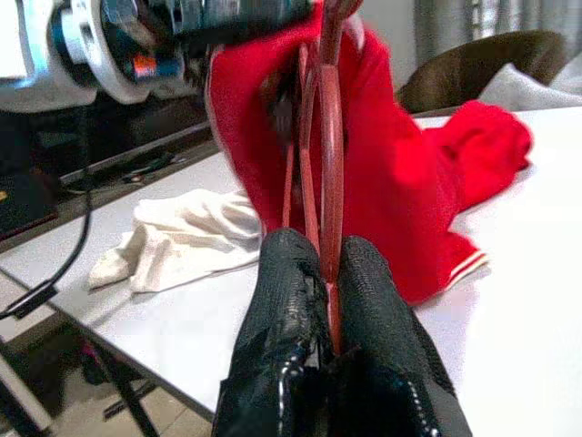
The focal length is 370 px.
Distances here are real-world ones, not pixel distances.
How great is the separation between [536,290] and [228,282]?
0.254 m

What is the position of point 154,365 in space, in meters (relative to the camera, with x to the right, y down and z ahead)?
(-0.102, 0.113, 0.280)

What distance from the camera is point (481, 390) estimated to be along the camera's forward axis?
19.7 cm

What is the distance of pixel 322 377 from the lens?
0.059 m

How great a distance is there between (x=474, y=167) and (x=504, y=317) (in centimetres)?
20.3

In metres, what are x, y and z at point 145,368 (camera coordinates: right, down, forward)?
(-0.111, 0.116, 0.283)

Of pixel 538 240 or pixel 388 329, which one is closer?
pixel 388 329

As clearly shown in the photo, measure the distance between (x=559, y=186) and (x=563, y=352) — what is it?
0.765 feet

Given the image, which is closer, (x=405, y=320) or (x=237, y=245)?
(x=405, y=320)

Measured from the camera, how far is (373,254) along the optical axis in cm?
8.1

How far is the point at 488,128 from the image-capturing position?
0.431m

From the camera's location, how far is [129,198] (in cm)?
68.9

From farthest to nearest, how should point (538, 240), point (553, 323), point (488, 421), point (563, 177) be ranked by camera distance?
point (563, 177), point (538, 240), point (553, 323), point (488, 421)

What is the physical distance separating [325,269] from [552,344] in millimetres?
205

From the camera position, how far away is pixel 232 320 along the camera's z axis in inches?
12.01

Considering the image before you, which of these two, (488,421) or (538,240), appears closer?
(488,421)

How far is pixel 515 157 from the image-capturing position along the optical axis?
1.348 feet

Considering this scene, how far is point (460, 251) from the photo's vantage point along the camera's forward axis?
0.297m

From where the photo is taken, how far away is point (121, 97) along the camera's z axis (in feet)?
0.685

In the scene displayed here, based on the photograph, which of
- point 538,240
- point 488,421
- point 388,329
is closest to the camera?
point 388,329

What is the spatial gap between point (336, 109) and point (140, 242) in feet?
1.236

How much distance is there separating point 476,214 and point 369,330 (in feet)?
1.127

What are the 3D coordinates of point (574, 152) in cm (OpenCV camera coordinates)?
(34.2, -7.7, 43.8)
